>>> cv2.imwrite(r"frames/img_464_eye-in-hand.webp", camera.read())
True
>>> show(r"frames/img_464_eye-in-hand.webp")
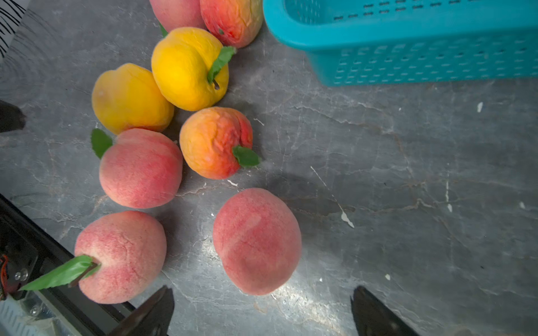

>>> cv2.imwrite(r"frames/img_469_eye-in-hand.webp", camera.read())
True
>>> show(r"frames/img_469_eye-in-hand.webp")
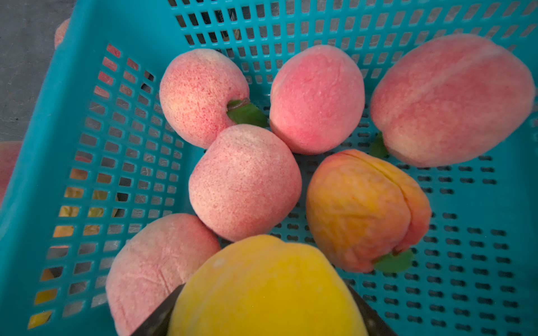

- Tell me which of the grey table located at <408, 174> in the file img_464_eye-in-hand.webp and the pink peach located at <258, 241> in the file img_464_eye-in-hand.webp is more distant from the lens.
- Farther: the grey table
